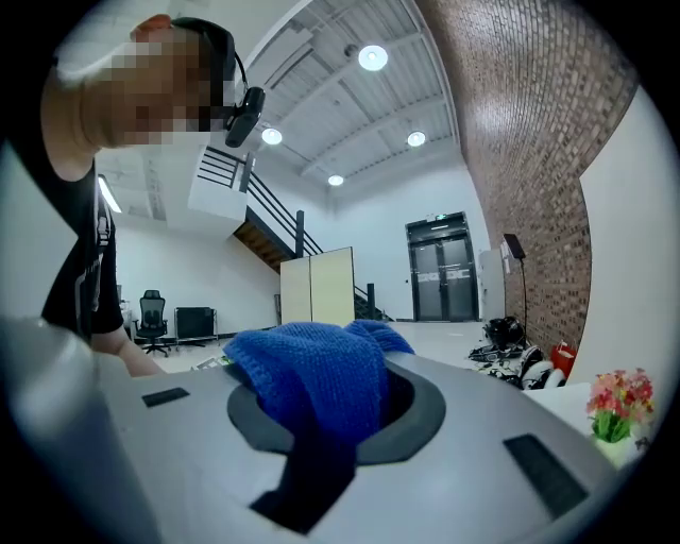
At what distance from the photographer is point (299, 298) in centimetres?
299.6

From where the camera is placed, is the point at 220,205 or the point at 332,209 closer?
the point at 220,205

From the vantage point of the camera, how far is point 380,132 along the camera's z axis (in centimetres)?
415.2

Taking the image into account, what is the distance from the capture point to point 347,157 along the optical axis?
527.6 centimetres

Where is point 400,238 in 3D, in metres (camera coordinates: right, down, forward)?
(1.983, -0.962, 5.086)

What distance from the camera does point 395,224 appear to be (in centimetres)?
518.7

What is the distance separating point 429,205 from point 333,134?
3.840 m

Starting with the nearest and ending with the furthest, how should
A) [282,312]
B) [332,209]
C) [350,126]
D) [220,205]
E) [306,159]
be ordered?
[220,205] < [282,312] < [350,126] < [306,159] < [332,209]

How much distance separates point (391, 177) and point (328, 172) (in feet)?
8.326

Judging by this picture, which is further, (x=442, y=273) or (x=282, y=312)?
(x=442, y=273)

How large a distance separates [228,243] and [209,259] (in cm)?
63.7

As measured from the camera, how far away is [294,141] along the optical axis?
14.512 ft

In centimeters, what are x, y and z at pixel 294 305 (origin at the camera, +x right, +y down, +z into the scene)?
(-88.5, 74.3, 304.1)

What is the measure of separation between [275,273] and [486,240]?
614.3 cm

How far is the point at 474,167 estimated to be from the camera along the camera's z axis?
3.121 m

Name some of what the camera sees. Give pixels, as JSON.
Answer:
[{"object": "bunched blue knitted cloth", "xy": [313, 377]}]

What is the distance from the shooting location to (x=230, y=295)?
11.500 ft

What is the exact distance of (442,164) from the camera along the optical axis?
425.6 cm
